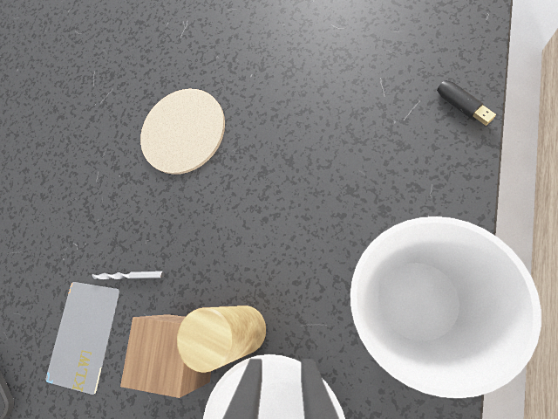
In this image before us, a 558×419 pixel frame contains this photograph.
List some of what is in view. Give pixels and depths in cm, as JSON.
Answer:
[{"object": "cylinder", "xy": [219, 336], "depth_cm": 19.5}, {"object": "cup", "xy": [445, 307], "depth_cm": 22.8}, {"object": "plug", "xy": [465, 102], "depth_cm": 25.1}, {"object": "card", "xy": [83, 337], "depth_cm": 29.6}, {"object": "coaster", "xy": [182, 131], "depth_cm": 32.0}, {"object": "cube", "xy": [159, 359], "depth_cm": 22.7}]

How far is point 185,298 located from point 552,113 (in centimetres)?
115.4

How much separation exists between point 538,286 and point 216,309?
102.1 cm

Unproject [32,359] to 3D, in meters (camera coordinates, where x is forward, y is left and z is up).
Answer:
(0.304, 0.222, -0.134)

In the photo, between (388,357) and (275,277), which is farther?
(275,277)

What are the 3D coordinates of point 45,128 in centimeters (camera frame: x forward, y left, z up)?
(37.3, 25.8, 8.9)

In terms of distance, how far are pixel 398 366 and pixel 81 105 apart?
1.280ft

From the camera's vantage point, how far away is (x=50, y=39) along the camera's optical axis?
1.344 feet

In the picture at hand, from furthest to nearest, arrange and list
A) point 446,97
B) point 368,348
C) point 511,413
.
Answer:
point 511,413
point 446,97
point 368,348

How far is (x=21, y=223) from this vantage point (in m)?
0.348

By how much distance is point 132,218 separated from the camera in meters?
0.314

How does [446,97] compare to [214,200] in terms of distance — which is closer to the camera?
[446,97]

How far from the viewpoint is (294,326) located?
25.4cm

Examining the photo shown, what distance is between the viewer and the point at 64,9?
41.7 cm

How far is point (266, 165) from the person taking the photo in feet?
0.962

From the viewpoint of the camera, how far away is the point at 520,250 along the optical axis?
3.202 ft

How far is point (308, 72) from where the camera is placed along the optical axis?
0.306 m

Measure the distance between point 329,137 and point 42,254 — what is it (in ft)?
0.974
